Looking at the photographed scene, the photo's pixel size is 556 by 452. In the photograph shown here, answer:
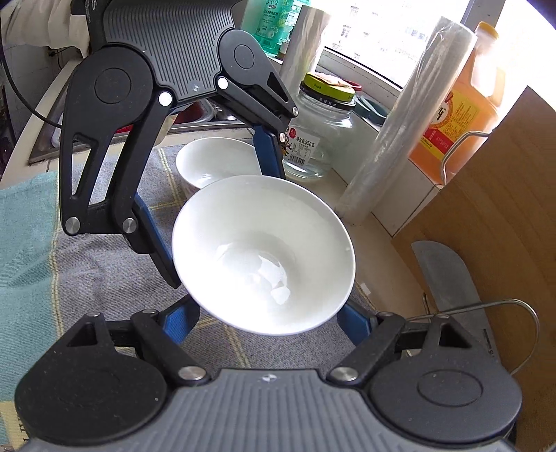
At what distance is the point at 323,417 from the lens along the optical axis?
0.133 ft

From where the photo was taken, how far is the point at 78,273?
19.7cm

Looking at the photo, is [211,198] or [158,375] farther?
[211,198]

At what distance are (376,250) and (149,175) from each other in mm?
316

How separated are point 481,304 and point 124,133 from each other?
516mm

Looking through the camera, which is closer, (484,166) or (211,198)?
(211,198)

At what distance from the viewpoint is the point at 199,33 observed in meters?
0.104

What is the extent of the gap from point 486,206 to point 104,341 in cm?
29.0

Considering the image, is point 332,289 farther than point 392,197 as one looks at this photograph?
No

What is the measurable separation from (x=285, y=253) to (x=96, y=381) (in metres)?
0.134

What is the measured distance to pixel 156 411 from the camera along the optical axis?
0.130 feet

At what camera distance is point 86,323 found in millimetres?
73

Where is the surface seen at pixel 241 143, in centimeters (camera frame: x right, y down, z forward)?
(-3.5, -11.7, 30.4)

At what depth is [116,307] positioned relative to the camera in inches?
7.58

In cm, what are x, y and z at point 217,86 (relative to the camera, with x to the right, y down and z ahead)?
(-2.9, -8.4, 12.4)

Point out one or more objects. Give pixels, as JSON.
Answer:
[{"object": "glass jar", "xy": [321, 136]}]

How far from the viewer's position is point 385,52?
40.1 cm

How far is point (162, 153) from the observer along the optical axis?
1.090 ft
